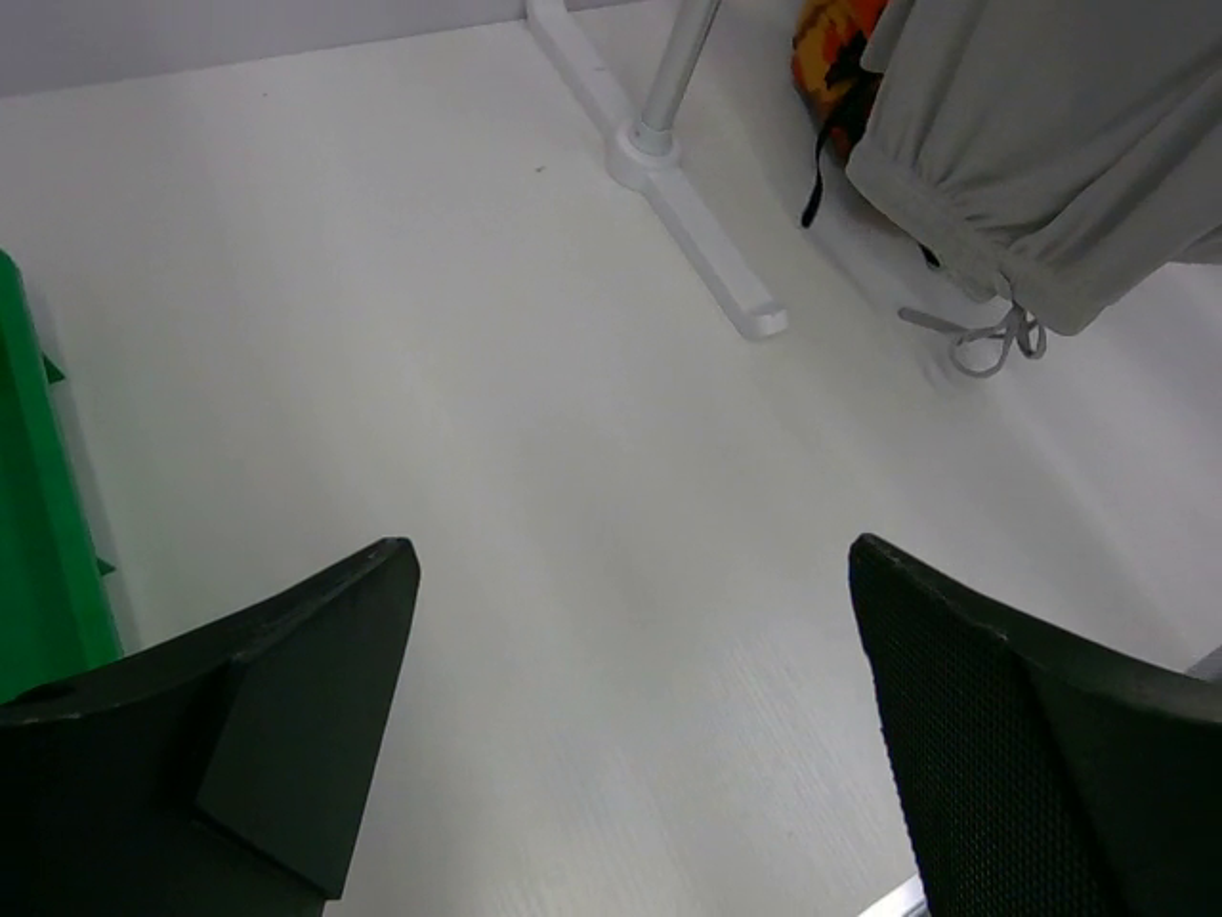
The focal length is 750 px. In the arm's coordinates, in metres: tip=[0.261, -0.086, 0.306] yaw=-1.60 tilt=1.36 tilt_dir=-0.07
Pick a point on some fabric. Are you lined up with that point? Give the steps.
Fabric: at (1041, 144)
Going straight down, the gripper lands at: (530, 741)
Gap right in the picture ≈ 0.264 m
Gap up in the picture ≈ 0.310 m
Picture right, in the arm's axes = (cos(yaw), sin(yaw)) = (cos(-1.60), sin(-1.60)) = (-0.029, -1.000)
Picture up, in the arm's axes = (-sin(yaw), cos(yaw)) = (1.000, -0.029)
Move = gap right * picture right + gap up * picture up = 0.264 * (-0.029, -1.000) + 0.310 * (1.000, -0.029) = (0.302, -0.273) m
Target = tip + move = (0.261, -0.086) + (0.302, -0.273) = (0.563, -0.359) m
Distance to move = sqrt(0.302^2 + (-0.273)^2) = 0.407 m
Lined up (within 0.02 m)? 0.407 >= 0.02, so no
